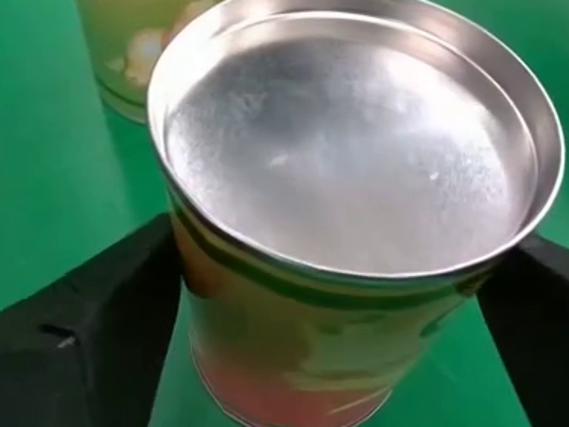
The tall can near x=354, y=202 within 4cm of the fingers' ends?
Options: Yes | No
Yes
